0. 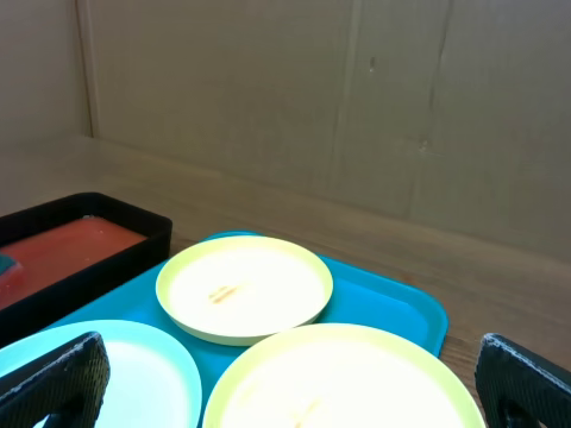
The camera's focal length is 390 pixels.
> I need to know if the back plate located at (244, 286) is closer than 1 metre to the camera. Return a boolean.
True
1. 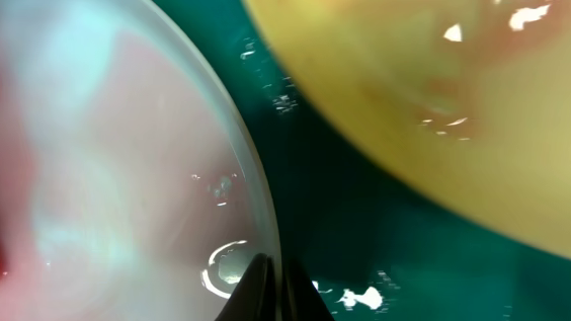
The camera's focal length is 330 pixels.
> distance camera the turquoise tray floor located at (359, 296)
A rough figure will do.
Roughly 0.10 metres from the viewpoint.
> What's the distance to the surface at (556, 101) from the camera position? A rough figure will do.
Looks like 0.08 metres.
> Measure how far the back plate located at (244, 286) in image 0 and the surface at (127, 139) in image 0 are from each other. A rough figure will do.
Roughly 0.66 metres.
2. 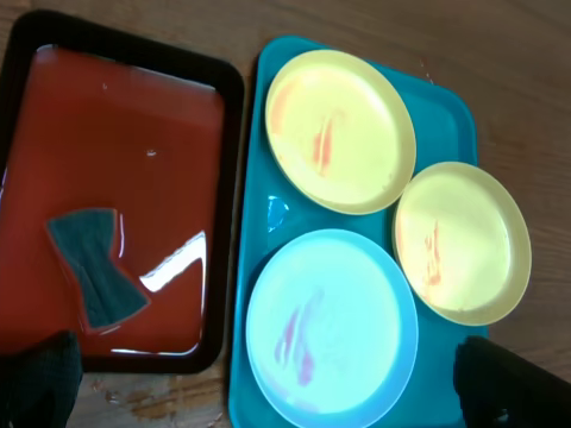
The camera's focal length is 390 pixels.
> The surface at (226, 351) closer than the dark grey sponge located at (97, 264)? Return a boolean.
False
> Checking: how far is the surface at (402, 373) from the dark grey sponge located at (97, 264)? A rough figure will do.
Straight line: 0.31 metres.
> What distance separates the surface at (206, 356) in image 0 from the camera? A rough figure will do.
Around 0.34 metres.
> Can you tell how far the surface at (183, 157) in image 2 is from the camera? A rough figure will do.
Maybe 0.35 metres.
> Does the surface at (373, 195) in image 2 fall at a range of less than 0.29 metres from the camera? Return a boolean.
False
